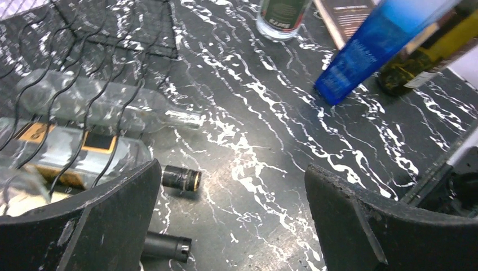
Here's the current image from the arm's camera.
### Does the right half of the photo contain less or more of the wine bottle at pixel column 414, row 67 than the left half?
more

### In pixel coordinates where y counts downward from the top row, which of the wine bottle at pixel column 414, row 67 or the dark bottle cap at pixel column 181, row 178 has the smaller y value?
the wine bottle

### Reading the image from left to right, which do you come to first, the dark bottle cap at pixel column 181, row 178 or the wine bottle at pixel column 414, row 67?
the dark bottle cap

